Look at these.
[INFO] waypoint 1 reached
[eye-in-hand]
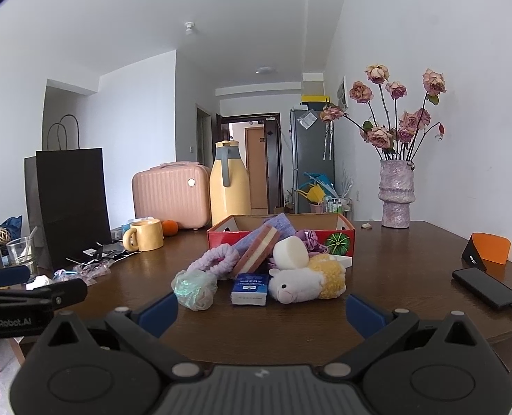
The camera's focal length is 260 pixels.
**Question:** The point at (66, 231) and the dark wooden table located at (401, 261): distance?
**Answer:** about 0.86 meters

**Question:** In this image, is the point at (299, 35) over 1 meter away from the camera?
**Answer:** yes

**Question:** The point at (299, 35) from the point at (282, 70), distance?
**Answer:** about 1.25 meters

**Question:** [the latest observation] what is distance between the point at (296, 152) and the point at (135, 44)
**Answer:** about 2.60 meters

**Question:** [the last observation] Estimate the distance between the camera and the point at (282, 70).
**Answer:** about 3.90 meters

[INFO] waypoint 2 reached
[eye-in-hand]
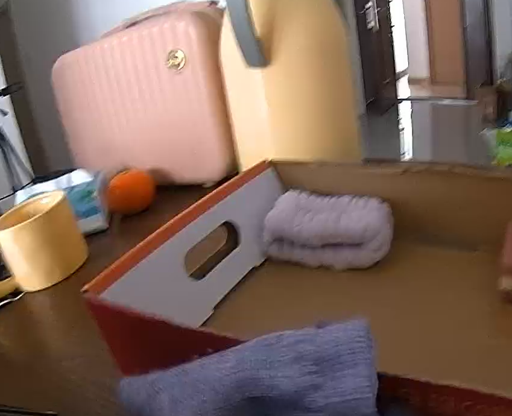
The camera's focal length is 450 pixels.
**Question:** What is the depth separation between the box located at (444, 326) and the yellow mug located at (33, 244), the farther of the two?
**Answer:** about 0.16 meters

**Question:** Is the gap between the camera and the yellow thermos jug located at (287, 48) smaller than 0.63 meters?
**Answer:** yes

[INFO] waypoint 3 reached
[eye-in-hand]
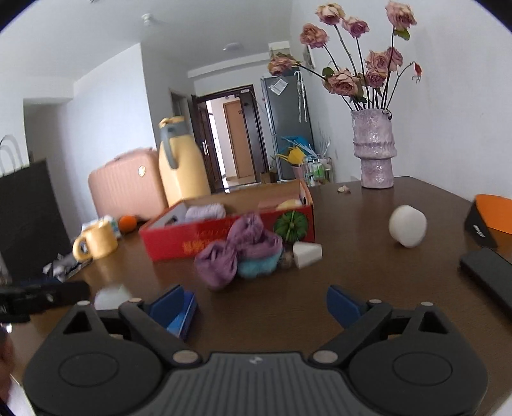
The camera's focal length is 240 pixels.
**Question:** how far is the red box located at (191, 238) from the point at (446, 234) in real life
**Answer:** about 0.46 meters

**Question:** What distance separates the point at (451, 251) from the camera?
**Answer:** about 0.28 meters

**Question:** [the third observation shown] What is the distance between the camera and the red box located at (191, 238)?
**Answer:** about 0.42 meters

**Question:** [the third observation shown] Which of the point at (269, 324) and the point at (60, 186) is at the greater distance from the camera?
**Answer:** the point at (60, 186)

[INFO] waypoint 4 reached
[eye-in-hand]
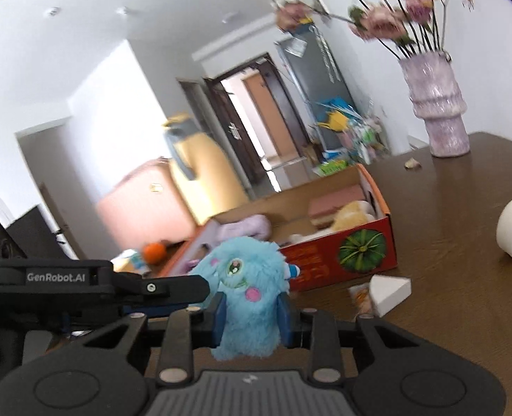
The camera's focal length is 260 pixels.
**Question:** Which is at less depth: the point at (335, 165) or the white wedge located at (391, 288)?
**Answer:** the white wedge located at (391, 288)

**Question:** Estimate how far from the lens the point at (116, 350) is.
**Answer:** about 0.06 meters

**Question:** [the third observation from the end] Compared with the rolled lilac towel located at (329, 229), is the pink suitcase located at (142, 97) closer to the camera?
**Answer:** no

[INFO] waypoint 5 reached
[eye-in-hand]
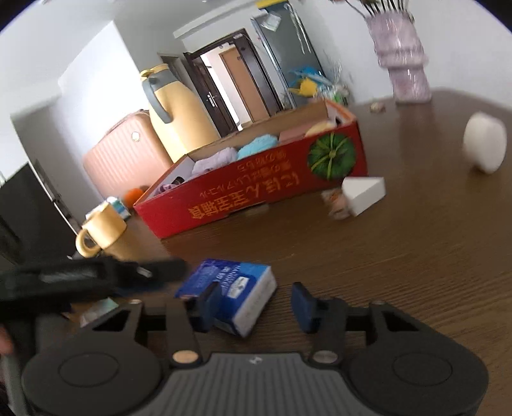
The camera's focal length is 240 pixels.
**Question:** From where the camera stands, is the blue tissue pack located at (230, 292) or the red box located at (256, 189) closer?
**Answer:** the blue tissue pack

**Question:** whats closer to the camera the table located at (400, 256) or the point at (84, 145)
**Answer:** the table located at (400, 256)

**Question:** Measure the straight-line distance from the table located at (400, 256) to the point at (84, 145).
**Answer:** about 3.89 meters

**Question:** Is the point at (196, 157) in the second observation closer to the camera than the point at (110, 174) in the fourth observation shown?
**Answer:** yes

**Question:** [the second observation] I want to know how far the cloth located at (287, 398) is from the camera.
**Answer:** about 0.14 meters

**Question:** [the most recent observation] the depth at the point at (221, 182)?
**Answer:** about 0.29 meters

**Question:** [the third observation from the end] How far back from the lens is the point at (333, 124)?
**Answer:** about 1.81 meters

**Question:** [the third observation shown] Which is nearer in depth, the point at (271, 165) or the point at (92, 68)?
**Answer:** the point at (92, 68)

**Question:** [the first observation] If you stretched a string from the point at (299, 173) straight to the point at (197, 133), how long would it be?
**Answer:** about 1.68 meters

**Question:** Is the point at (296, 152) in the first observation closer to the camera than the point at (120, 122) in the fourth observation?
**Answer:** no

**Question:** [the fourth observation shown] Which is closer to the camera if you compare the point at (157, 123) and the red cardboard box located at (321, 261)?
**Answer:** the red cardboard box located at (321, 261)

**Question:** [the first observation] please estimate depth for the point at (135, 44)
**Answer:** about 2.49 meters

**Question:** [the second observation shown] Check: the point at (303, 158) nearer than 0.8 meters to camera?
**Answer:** yes

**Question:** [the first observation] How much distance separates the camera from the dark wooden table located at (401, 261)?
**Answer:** about 0.50 meters

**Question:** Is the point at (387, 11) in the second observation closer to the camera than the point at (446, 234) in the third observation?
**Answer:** no

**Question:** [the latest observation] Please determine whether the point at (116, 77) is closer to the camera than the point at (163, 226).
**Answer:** no

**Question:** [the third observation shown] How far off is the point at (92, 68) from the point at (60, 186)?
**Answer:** about 1.98 meters

